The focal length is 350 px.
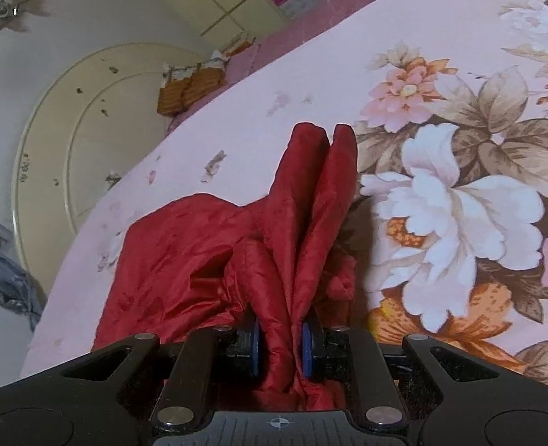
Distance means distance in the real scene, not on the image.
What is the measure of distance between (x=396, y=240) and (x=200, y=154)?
36.4 cm

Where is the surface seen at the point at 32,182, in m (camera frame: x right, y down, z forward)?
(-0.876, -0.146, 1.038)

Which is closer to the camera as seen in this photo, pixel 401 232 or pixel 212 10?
pixel 401 232

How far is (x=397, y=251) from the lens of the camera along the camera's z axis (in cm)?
21.5

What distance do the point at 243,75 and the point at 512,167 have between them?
1663mm

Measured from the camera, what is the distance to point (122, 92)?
152.4 centimetres

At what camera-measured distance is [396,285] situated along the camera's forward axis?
0.20 metres

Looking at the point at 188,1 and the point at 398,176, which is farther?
the point at 188,1

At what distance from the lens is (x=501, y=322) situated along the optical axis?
0.14 m

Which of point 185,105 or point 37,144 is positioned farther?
point 185,105

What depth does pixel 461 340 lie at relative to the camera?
0.500ft

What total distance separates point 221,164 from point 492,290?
1.170ft

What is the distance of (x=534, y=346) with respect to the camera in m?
0.12

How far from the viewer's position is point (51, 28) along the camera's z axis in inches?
50.51

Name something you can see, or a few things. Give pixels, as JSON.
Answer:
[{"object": "jacket", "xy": [304, 231]}]

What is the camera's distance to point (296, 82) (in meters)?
0.44

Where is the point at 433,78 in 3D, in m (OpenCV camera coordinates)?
(0.142, -0.129, 0.270)

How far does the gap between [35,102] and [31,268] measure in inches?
28.41
